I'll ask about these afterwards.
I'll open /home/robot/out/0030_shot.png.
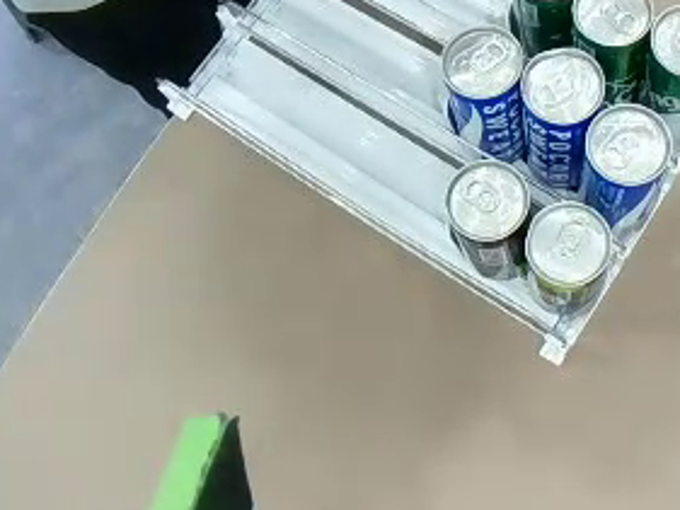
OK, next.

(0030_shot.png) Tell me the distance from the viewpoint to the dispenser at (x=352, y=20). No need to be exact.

Its depth is about 70 centimeters.

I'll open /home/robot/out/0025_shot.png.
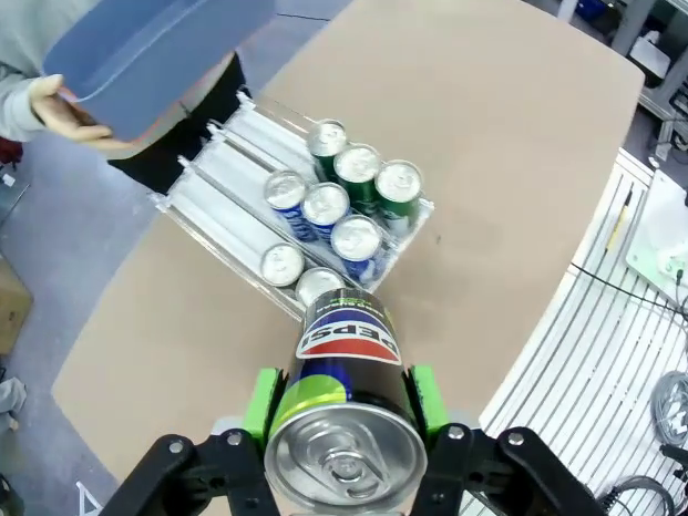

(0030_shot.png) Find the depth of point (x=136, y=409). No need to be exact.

Point (x=136, y=409) sits about 67 centimeters away.

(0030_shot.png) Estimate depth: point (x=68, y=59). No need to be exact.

Roughly 184 centimeters from the viewpoint.

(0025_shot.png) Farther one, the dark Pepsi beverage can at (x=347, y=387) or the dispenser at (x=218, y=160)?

The dispenser is farther.

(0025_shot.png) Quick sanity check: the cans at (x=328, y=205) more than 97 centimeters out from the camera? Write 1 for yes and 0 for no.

0

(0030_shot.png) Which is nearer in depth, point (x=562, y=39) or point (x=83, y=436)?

Point (x=562, y=39) is in front.

